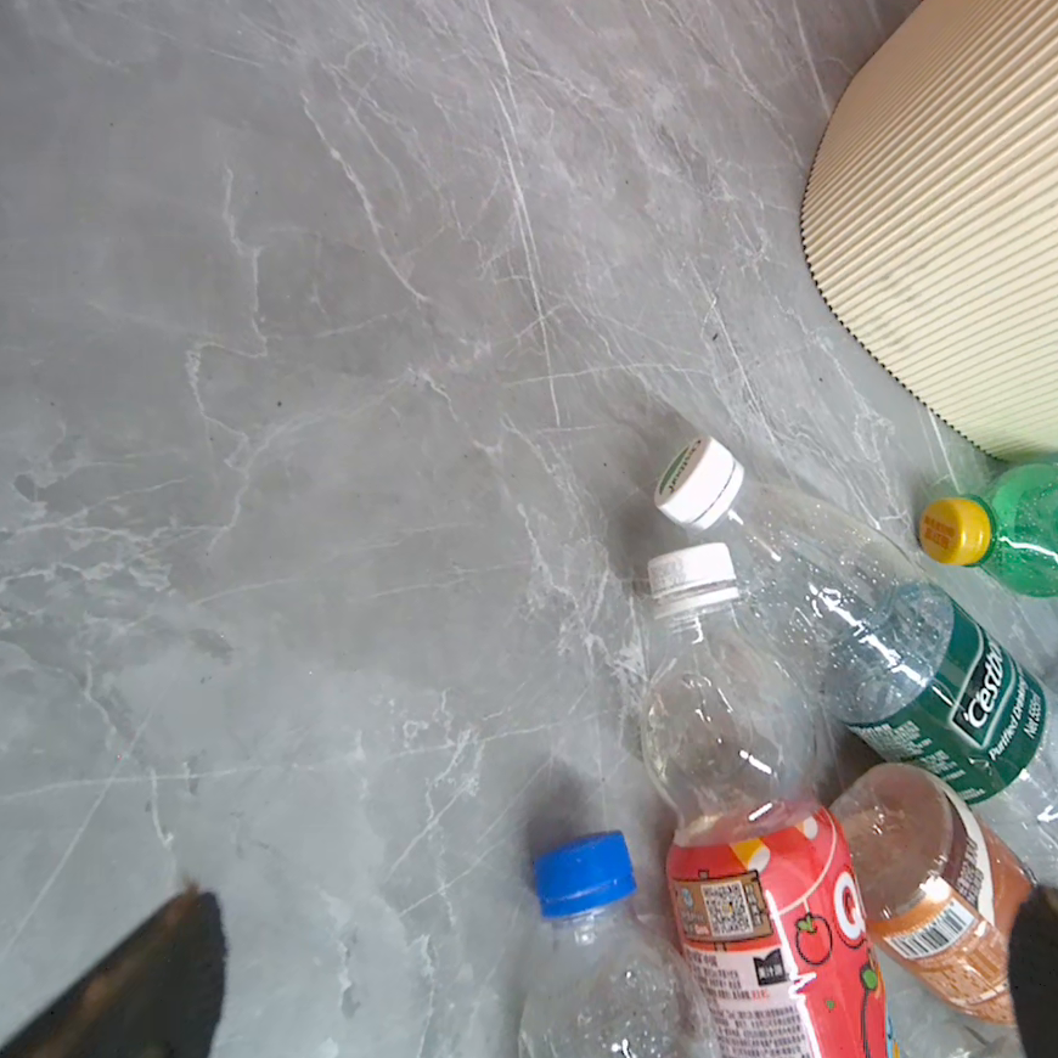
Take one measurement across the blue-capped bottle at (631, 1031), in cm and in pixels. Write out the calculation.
Actual size: about 5.5 cm
Opposite edges: (520, 1053), (709, 1017)
Apparent size = sqrt((709 - 520)^2 + (1053 - 1017)^2) = 192 px
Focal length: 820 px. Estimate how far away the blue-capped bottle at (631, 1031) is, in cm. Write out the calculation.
Distance = focal length * actual size / apparent size = 820 * 5.5 / 192 = 23.5 cm
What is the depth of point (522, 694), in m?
0.28
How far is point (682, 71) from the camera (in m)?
0.41
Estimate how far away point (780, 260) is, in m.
0.41
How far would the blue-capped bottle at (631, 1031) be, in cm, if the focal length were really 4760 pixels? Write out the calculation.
Distance = focal length * actual size / apparent size = 4760 * 5.5 / 192 = 136.4 cm
